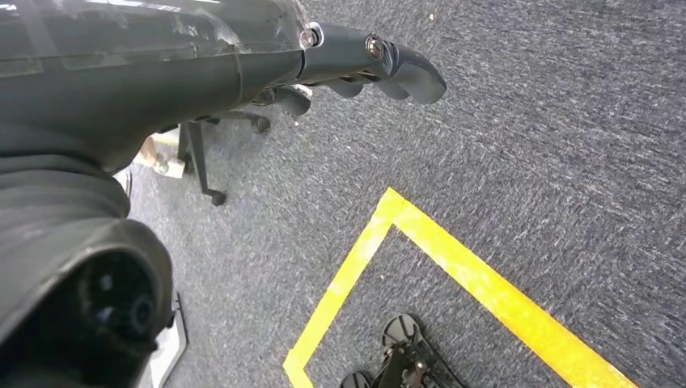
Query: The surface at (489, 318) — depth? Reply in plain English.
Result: From the lens, the surface at (489, 318) is about 52.3 centimetres away.
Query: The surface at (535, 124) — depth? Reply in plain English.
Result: From the lens, the surface at (535, 124) is about 51.1 centimetres away.
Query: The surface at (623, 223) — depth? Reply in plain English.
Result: From the lens, the surface at (623, 223) is about 42.5 centimetres away.
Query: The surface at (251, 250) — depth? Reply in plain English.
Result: From the lens, the surface at (251, 250) is about 105.4 centimetres away.
